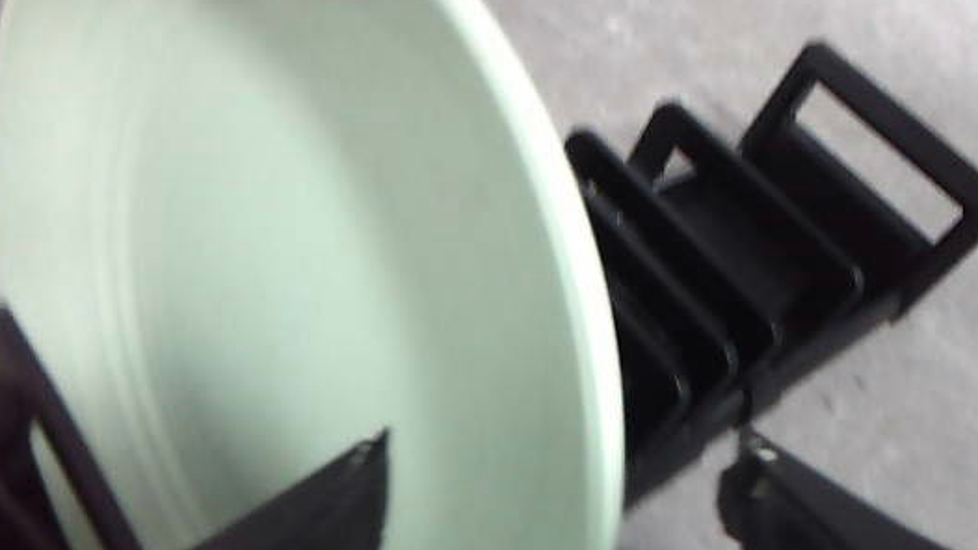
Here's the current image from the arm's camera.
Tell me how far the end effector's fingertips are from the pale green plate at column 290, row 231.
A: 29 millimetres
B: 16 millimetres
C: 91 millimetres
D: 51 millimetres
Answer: C
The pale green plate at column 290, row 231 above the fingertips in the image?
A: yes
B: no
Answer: A
